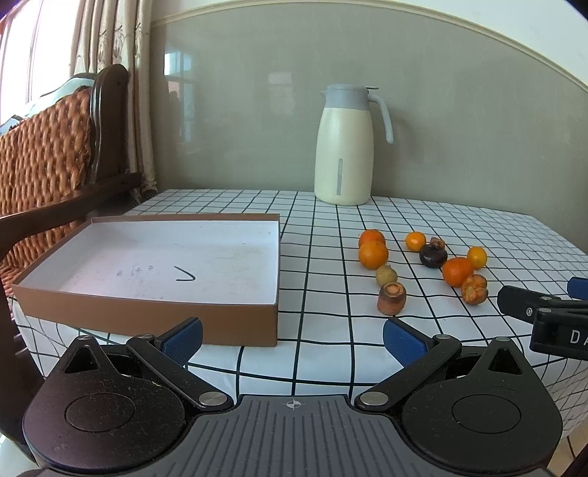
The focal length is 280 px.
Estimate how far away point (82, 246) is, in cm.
34.2
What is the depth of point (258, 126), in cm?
66.0
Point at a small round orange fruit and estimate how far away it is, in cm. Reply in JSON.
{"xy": [372, 254], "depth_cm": 33.4}
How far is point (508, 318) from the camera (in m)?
0.242
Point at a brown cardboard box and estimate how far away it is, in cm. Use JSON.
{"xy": [131, 275], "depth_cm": 31.0}
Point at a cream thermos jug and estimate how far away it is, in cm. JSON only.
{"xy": [344, 166], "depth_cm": 54.8}
